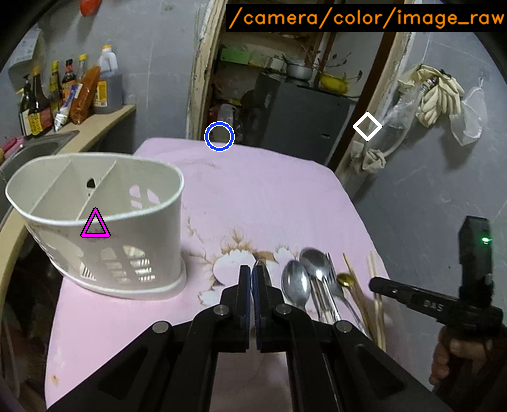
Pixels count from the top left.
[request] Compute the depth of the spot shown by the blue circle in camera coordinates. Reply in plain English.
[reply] The spot shown by the blue circle sits about 60.4 inches away.
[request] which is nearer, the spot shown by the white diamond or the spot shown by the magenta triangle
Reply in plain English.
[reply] Looks like the spot shown by the magenta triangle.
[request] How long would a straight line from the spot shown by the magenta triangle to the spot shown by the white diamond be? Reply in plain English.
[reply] Straight line: 36.7 inches.
